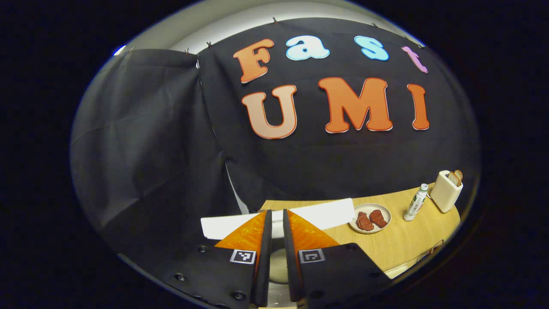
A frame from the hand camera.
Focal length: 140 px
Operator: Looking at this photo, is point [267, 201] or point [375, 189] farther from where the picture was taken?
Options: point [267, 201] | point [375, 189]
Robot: point [267, 201]
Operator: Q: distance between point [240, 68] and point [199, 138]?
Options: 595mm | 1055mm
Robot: 595mm
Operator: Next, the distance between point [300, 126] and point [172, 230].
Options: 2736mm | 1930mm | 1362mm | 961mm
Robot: 961mm
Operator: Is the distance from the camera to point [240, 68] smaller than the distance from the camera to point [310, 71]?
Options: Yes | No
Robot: No
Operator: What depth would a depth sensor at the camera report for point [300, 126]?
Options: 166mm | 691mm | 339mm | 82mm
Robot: 691mm
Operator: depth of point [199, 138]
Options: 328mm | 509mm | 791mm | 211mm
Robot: 791mm
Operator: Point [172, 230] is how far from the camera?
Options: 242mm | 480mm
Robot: 480mm
